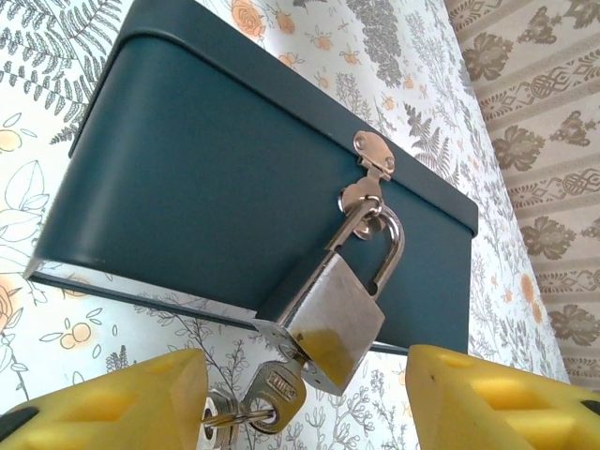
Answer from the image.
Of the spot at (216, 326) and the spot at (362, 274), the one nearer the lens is the spot at (362, 274).
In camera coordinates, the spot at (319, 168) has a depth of 11.6 centimeters.
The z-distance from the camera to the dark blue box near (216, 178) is 9.7 centimeters.
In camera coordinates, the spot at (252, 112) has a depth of 10.5 centimeters.
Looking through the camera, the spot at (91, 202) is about 9.9 centimeters away.
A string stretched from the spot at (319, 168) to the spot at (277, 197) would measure 1.9 centimeters.
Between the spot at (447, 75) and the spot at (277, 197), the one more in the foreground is the spot at (277, 197).
